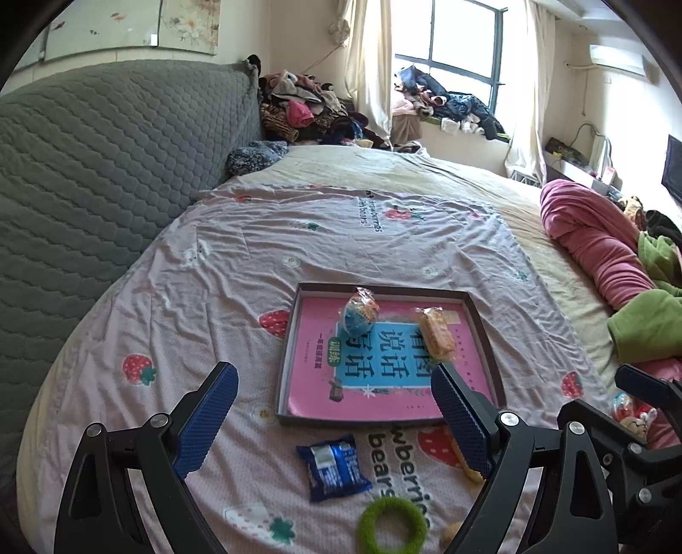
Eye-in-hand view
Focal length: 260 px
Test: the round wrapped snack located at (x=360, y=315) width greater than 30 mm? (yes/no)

Yes

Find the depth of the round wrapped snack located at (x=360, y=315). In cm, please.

Looks like 37.0 cm.

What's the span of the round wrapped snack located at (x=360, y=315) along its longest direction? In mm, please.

Around 71 mm, longest side.

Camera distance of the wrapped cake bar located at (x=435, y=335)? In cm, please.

I'd say 36.8 cm.

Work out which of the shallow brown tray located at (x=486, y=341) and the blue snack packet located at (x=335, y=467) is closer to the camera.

The closer one is the blue snack packet.

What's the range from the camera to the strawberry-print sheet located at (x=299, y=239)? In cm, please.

It's about 57.2 cm away.

